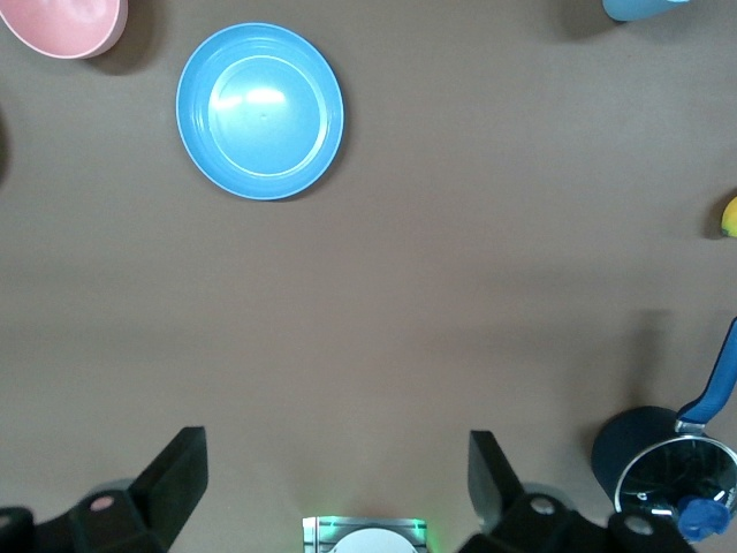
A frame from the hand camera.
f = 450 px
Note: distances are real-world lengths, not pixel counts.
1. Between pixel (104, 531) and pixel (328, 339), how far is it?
About 52.9 centimetres.
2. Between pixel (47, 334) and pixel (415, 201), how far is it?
About 54.8 centimetres.
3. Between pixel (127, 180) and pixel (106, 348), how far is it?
About 24.3 centimetres.
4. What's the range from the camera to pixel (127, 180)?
About 57.2 centimetres.
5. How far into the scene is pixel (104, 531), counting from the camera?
About 9.5 centimetres.
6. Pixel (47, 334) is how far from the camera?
About 62.6 centimetres.
